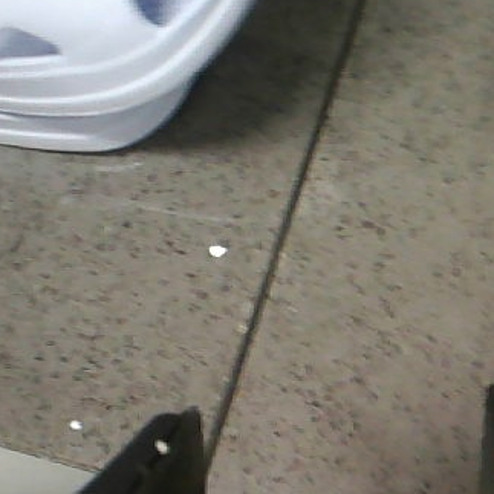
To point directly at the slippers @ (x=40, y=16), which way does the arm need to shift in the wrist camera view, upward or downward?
Up.

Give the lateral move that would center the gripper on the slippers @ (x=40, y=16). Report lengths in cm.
9.4 cm left.

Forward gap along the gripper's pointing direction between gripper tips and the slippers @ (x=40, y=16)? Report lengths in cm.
15.4 cm.

